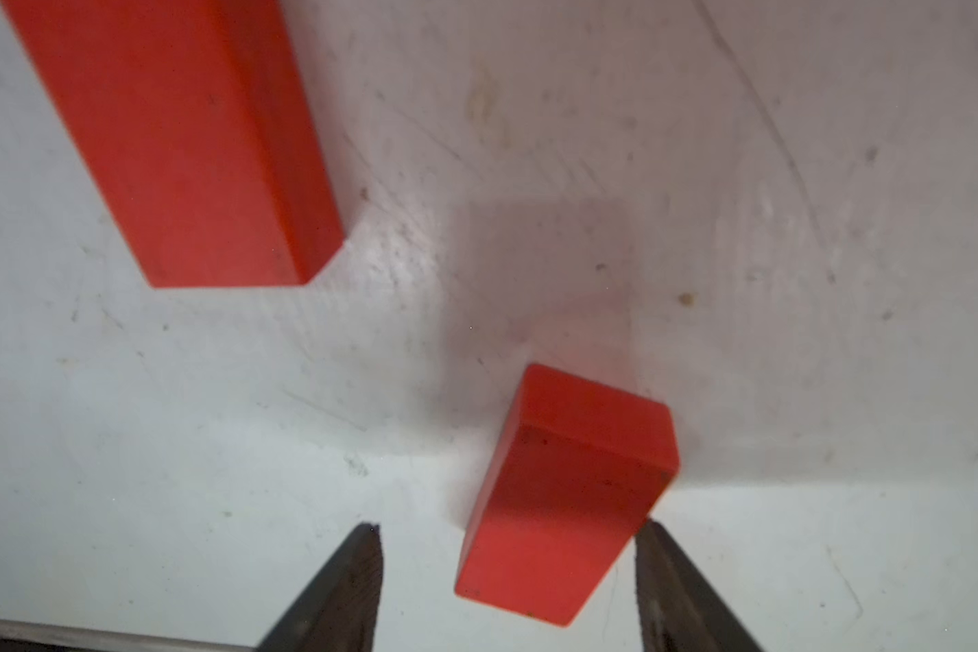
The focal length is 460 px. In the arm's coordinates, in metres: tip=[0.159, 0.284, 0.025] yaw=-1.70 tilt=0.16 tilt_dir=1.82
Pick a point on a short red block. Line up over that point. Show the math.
Short red block: pixel (583, 467)
Spot straight below the gripper: (522, 540)
Gap right in the picture ≈ 0.010 m
Gap up in the picture ≈ 0.022 m
Picture right, in the arm's axes = (cos(yaw), sin(yaw)) = (cos(-1.70), sin(-1.70)) = (-0.129, -0.992)
Picture up, in the arm's axes = (-sin(yaw), cos(yaw)) = (0.992, -0.129)
Move = gap right * picture right + gap up * picture up = 0.010 * (-0.129, -0.992) + 0.022 * (0.992, -0.129) = (0.021, -0.013) m
New position = tip + move = (0.159, 0.284) + (0.021, -0.013) = (0.180, 0.271) m
Distance to move = sqrt(0.021^2 + (-0.013)^2) = 0.025 m
Lined up before the move (within 0.02 m)? 0.025 >= 0.02, so no
